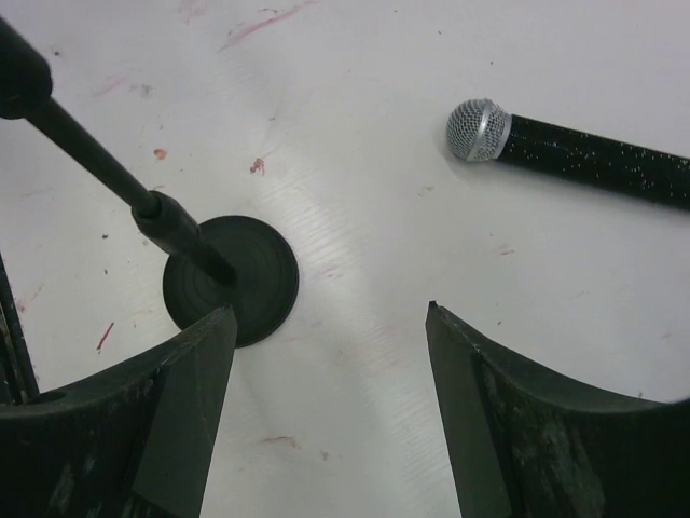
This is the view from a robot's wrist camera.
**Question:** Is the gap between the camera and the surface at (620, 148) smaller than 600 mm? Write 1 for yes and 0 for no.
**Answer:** 1

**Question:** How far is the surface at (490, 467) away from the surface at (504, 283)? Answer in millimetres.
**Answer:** about 277 mm

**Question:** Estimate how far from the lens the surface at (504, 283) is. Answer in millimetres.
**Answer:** about 344 mm

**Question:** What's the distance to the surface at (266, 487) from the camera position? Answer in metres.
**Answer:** about 0.306 m

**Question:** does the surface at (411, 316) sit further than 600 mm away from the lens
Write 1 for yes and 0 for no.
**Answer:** 0

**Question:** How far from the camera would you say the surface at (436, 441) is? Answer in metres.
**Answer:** about 0.312 m

